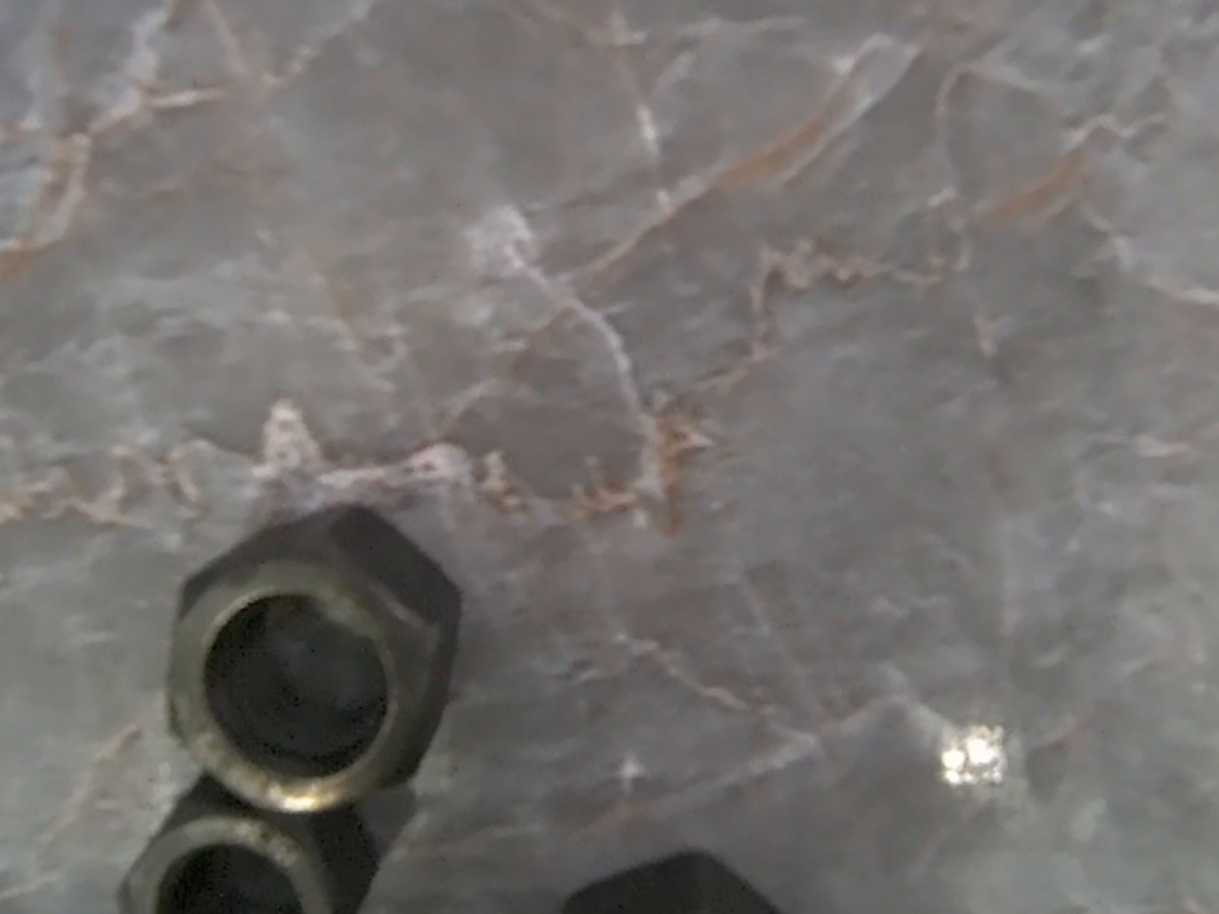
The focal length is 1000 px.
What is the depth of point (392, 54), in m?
0.081
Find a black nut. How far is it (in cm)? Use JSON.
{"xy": [311, 658], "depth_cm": 8.6}
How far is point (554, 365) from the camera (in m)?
0.086
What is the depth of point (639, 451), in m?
0.087
